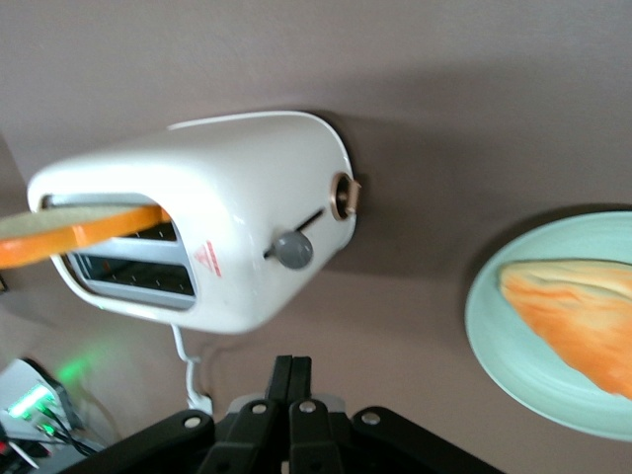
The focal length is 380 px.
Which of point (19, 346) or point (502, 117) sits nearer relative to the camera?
point (502, 117)

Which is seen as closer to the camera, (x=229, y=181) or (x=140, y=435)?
(x=140, y=435)

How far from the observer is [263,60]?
0.335 metres

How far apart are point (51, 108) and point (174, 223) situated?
39.8cm

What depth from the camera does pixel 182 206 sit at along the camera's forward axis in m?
0.219

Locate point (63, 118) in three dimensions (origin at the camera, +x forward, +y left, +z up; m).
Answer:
(0.490, 0.333, 0.155)

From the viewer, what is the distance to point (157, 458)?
0.293ft

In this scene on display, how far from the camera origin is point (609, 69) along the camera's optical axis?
0.236 meters

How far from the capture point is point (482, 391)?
1.242ft

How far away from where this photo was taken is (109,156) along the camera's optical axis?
0.252 m

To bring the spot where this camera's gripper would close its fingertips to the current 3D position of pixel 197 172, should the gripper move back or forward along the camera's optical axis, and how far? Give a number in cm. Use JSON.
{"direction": "forward", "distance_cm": 5.9}

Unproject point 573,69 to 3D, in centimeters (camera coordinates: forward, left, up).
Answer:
(24.3, -16.3, 10.9)

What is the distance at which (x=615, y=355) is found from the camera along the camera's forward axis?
10.25 inches

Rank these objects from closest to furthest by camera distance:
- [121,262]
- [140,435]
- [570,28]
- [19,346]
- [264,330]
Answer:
[140,435]
[570,28]
[121,262]
[264,330]
[19,346]

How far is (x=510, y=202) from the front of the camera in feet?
0.963

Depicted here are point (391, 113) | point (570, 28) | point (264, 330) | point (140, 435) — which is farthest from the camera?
point (264, 330)

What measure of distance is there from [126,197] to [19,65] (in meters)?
0.405

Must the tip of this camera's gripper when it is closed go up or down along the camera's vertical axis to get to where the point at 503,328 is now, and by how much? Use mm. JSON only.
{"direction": "down", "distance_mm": 25}

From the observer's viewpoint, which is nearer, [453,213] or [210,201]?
[210,201]

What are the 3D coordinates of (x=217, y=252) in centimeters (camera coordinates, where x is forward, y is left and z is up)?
(22.1, 6.0, -0.8)

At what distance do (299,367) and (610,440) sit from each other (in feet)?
1.185

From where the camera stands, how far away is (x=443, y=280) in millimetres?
346

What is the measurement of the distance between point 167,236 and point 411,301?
0.233 m

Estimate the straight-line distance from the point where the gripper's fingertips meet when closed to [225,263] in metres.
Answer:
0.090

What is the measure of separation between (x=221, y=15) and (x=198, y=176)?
20.5 cm

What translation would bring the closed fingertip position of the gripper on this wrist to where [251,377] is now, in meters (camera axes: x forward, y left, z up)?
(0.390, 0.089, -0.148)

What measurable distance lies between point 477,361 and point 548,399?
0.064m
